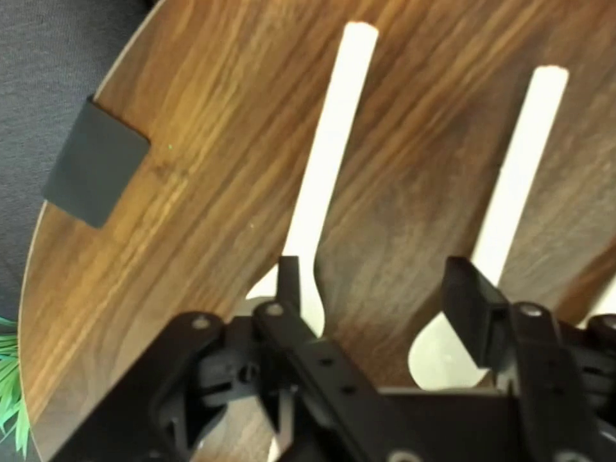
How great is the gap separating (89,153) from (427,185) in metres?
0.130

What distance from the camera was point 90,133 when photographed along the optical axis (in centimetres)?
17.3

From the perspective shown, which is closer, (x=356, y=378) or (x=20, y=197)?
(x=356, y=378)

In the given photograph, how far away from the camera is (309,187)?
0.178 m

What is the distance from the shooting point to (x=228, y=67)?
6.31 inches

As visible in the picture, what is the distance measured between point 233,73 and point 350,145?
0.049 meters

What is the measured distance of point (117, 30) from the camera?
74.9 centimetres

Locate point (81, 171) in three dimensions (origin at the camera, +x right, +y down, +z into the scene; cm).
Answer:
(-8.9, -2.3, 18.1)

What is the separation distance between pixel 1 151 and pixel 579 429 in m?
0.960

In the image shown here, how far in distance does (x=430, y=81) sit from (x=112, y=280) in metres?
0.157

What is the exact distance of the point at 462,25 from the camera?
0.151 meters

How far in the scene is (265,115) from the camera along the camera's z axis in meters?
0.169

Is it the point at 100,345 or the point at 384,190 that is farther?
the point at 100,345

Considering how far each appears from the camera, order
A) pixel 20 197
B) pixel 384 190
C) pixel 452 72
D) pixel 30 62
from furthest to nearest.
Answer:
pixel 20 197, pixel 30 62, pixel 384 190, pixel 452 72

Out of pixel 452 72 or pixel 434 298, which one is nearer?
pixel 452 72

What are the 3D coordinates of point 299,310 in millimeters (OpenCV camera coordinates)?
(-2, 22, 128)

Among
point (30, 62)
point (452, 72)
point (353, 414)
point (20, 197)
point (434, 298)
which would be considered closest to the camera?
point (353, 414)

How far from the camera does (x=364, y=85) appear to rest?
16.2cm

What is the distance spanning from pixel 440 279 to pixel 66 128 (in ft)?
2.558

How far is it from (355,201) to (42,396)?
0.209 m

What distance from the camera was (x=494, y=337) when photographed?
5.16 inches

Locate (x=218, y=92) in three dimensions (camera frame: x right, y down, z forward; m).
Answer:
(-0.032, -0.049, 0.165)

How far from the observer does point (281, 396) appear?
10.7 centimetres
